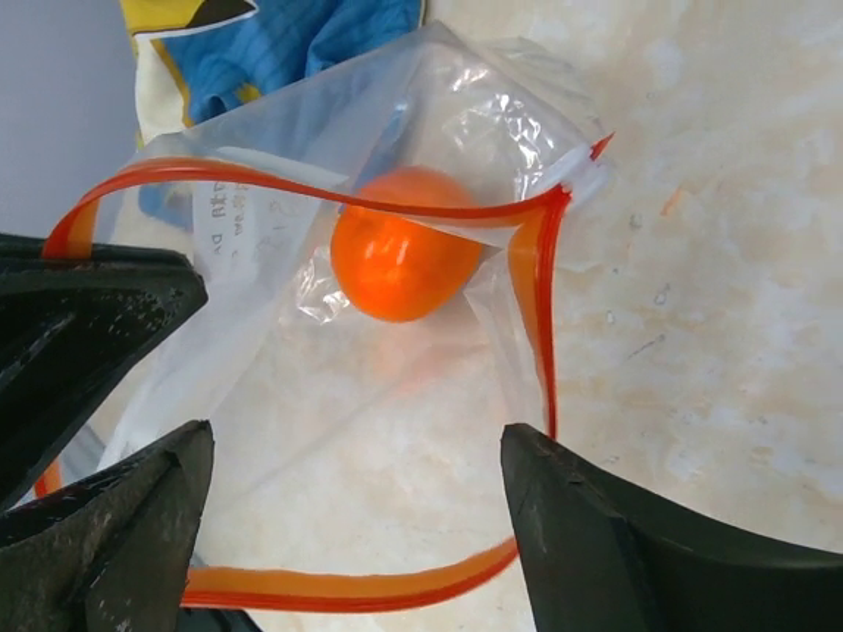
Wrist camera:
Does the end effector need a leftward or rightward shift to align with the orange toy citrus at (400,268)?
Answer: right
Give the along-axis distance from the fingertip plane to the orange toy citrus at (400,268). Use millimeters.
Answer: 141 millimeters
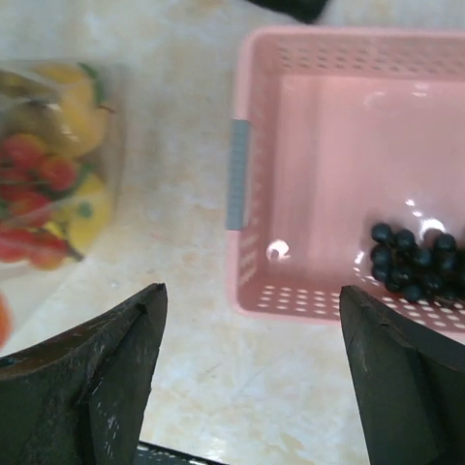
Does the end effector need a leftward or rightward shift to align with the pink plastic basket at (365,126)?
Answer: right
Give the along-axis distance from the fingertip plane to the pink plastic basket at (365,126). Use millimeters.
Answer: 211 millimeters
